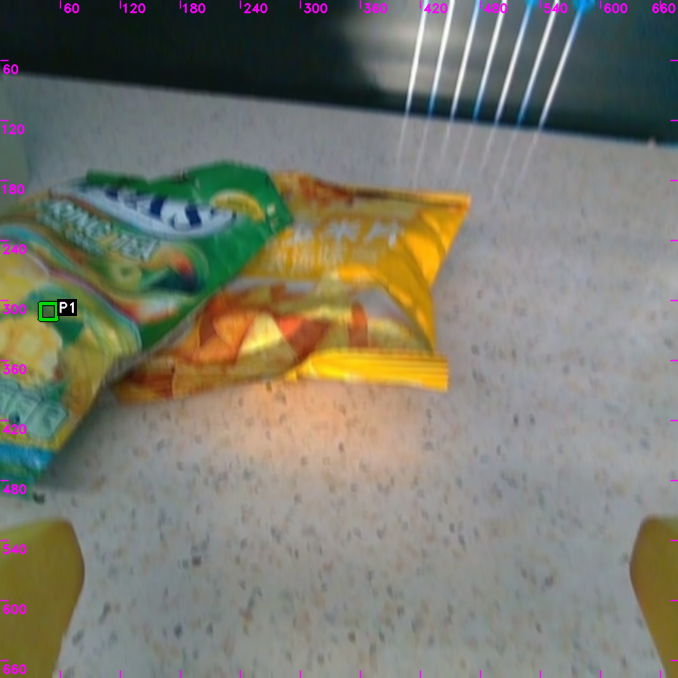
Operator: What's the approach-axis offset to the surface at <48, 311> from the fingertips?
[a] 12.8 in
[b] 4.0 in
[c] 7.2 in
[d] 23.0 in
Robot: b
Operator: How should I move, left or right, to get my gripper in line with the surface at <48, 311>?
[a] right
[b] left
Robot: b
